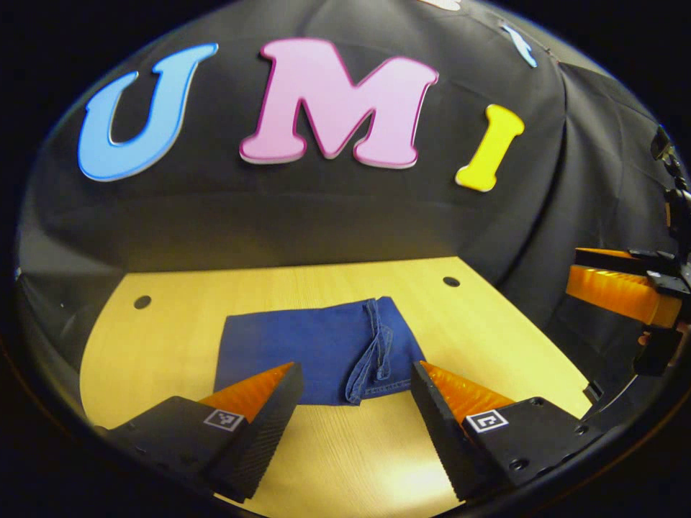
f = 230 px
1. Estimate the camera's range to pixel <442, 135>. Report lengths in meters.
0.396 meters
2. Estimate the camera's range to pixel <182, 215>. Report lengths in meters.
0.410 meters
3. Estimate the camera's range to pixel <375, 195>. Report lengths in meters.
0.492 meters
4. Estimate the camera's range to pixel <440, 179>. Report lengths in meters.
0.487 meters
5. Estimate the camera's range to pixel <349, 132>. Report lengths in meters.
0.361 meters
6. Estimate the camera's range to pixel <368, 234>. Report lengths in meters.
0.586 meters
